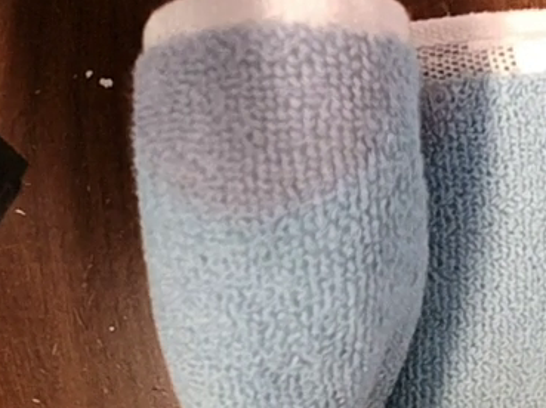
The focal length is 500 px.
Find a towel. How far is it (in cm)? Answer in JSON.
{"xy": [280, 160], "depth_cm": 5.8}
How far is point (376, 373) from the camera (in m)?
0.067
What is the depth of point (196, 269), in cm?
6.2
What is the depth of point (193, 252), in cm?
6.2
